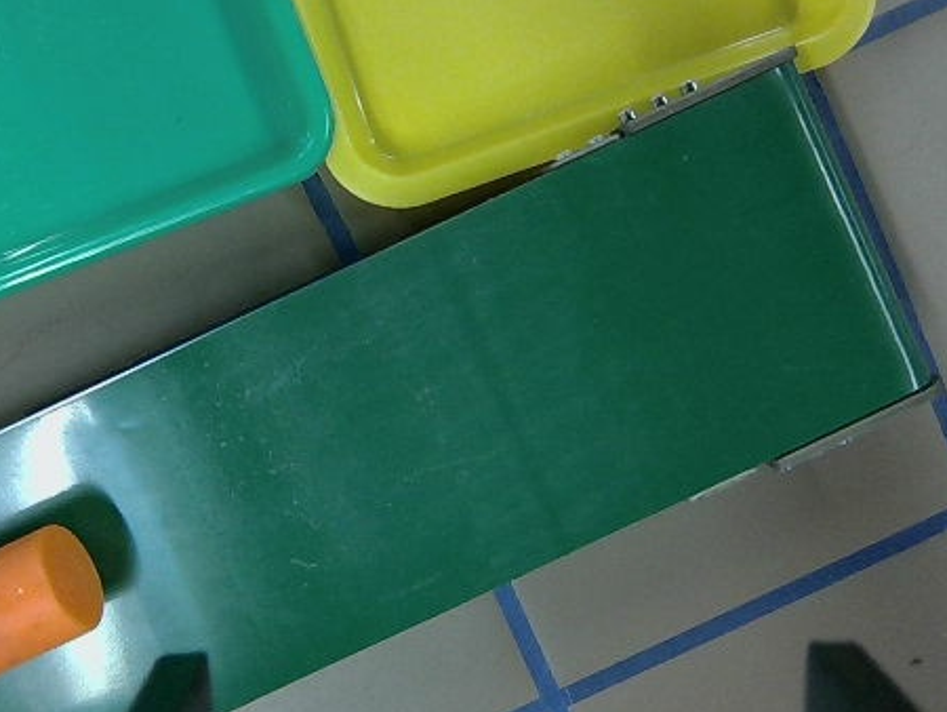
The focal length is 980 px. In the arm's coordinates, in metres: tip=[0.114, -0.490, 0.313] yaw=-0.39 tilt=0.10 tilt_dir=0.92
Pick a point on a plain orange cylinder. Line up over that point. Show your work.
Plain orange cylinder: pixel (30, 595)
Spot straight below the gripper: (446, 447)
Gap right in the image ~ -0.161 m
Gap up in the image ~ -0.048 m
Image right, in the arm's axes = (cos(yaw), sin(yaw)) = (cos(-0.39), sin(-0.39)) = (0.925, -0.380)
Image up, in the arm's axes = (-sin(yaw), cos(yaw)) = (0.380, 0.925)
Move = gap right * image right + gap up * image up = -0.161 * (0.925, -0.380) + (-0.048) * (0.380, 0.925) = (-0.167, 0.017) m
Goal = tip + move = (0.114, -0.490) + (-0.167, 0.017) = (-0.053, -0.473) m
Distance to move = sqrt((-0.167)**2 + 0.017**2) = 0.168 m
Lined up to begin with (within 0.02 m)? 0.168 >= 0.02, so no
